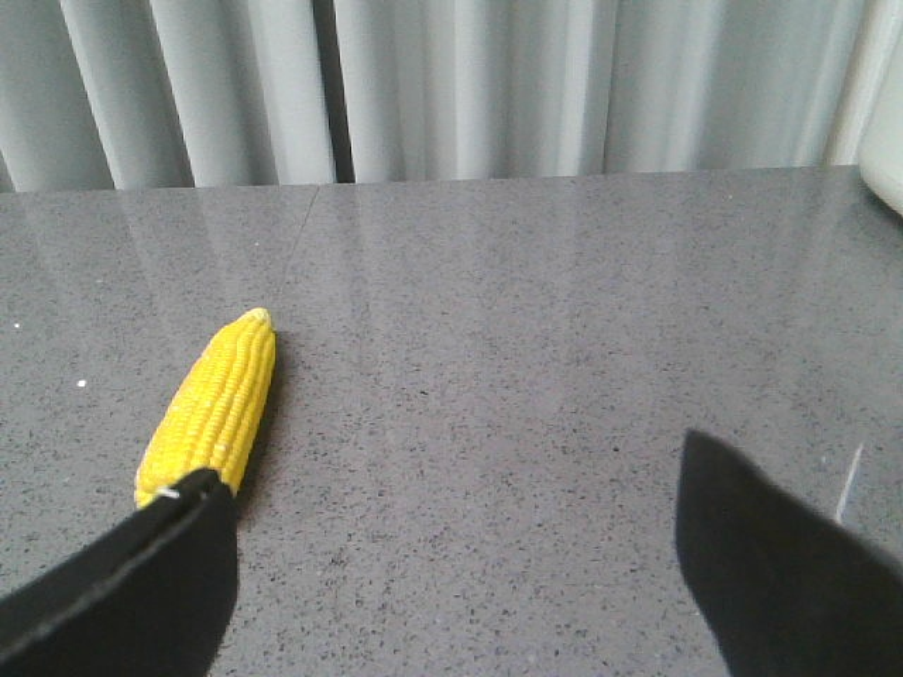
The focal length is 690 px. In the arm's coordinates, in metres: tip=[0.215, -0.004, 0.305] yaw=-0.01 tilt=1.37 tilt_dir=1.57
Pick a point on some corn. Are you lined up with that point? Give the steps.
Corn: at (212, 408)
Spot straight below the gripper: below the picture
Gap right in the picture ≈ -0.141 m
Gap up in the picture ≈ 0.211 m
Picture right, in the arm's axes = (cos(yaw), sin(yaw)) = (cos(-0.01), sin(-0.01)) = (1.000, -0.010)
Picture up, in the arm's axes = (-sin(yaw), cos(yaw)) = (0.010, 1.000)
Move = gap right × picture right + gap up × picture up = -0.141 × (1.000, -0.010) + 0.211 × (0.010, 1.000) = (-0.139, 0.212) m
New position = tip + move = (0.215, -0.004) + (-0.139, 0.212) = (0.076, 0.208) m
Length of the move = √((-0.139)² + 0.212²) = 0.254 m
Lined up (within 0.02 m)? 0.254 ≥ 0.02, so no
